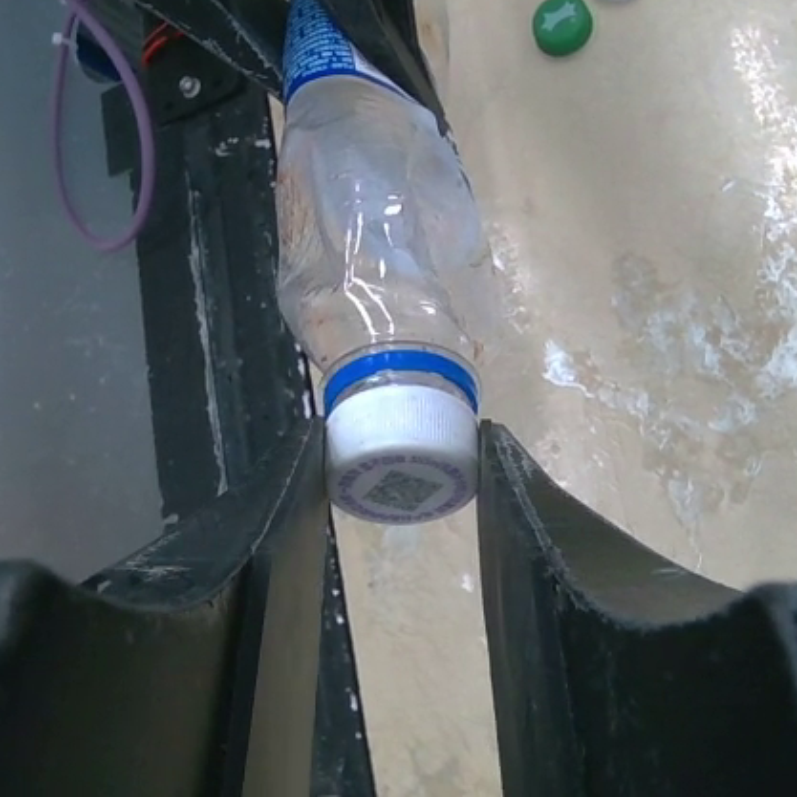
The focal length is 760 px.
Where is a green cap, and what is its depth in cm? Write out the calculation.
Position in the image: (560, 18)
Endpoints: (534, 38), (589, 10)
Size in the image = √((589 − 534)² + (38 − 10)²) = 62 px
Physical size ≈ 3.0 cm
Depth = focal length × physical size ÷ size in the image = 760 × 3.0 ÷ 62 = 36.8 cm
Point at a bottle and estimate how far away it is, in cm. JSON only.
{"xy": [387, 272], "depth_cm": 14.9}
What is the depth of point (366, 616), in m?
0.395
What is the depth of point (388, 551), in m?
0.395
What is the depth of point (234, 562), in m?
0.080
